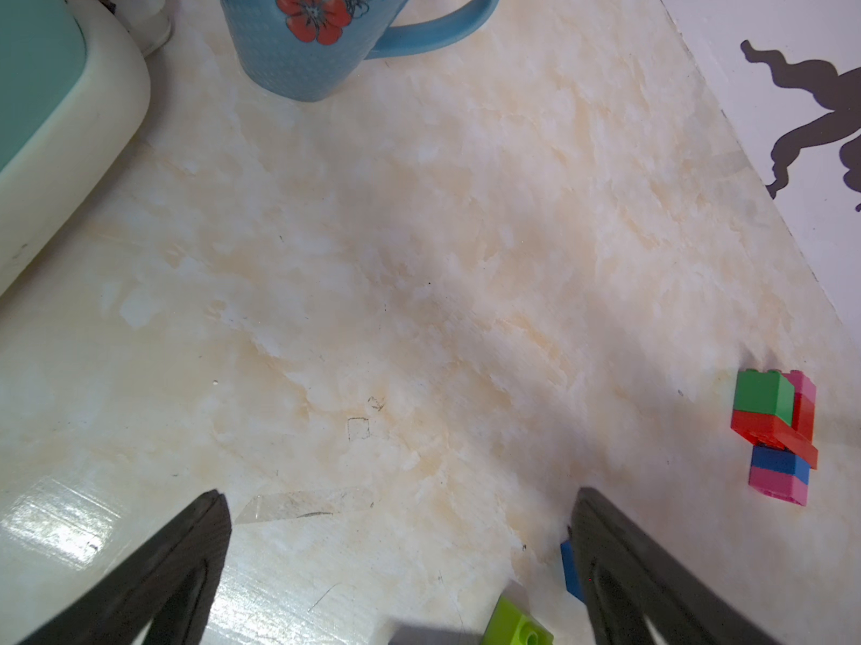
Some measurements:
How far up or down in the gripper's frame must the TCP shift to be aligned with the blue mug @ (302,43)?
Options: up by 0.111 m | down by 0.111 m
up by 0.111 m
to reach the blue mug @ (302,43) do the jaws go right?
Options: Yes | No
No
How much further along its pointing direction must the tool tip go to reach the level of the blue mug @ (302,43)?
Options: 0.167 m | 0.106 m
0.106 m
